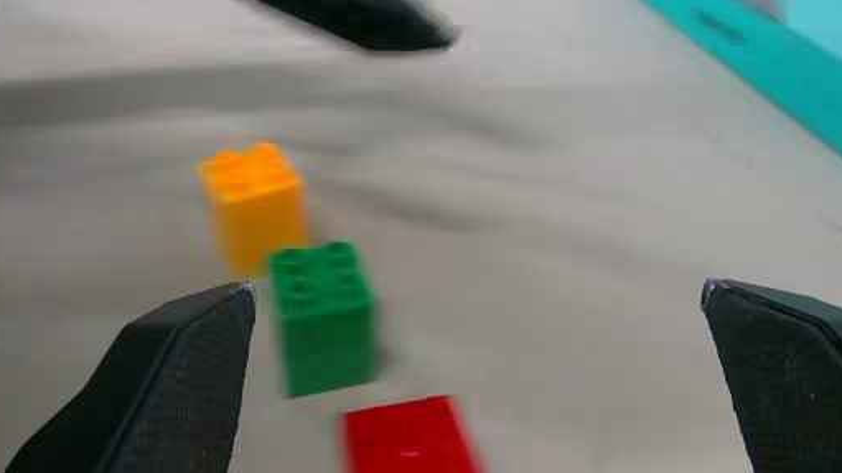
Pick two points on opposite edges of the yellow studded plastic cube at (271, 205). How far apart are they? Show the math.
True size ≈ 3.2 cm
Opposite edges: (215, 221), (304, 196)
Apparent size = √((304 - 215)² + (221 - 196)²) = 92 px
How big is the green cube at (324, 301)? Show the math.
True size ≈ 4.5 cm
Opposite edges: (316, 248), (337, 388)
Apparent size = √((337 - 316)² + (388 - 248)²) = 142 px
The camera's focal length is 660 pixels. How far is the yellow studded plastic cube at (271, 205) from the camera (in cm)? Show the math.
Distance = focal length · true size / apparent size = 660 · 3.2 / 92 = 23.0 cm
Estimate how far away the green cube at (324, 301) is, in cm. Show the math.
Distance = focal length · true size / apparent size = 660 · 4.5 / 142 = 20.9 cm
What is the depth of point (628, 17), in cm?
50.2
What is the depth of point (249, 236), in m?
0.23
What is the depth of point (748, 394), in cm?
8.9
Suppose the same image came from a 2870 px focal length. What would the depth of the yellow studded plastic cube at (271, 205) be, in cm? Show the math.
Distance = focal length · true size / apparent size = 2870 · 3.2 / 92 = 99.8 cm
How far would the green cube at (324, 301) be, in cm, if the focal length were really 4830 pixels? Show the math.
Distance = focal length · true size / apparent size = 4830 · 4.5 / 142 = 153.1 cm
